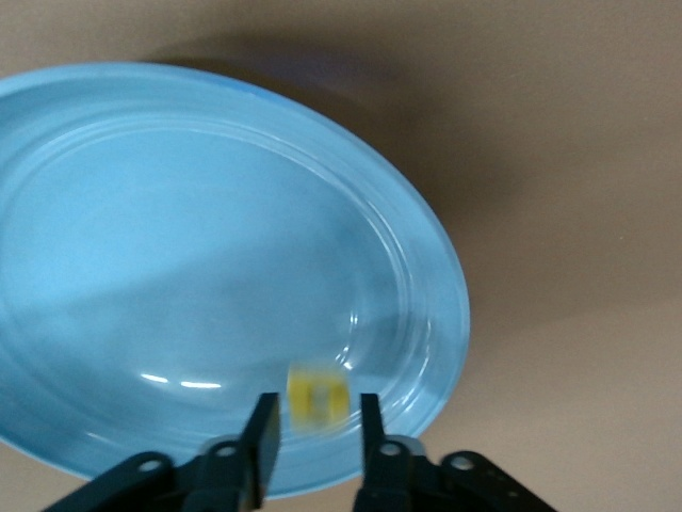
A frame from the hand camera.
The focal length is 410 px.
Looking at the image, is the blue plate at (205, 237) situated on the gripper's left or right?
left

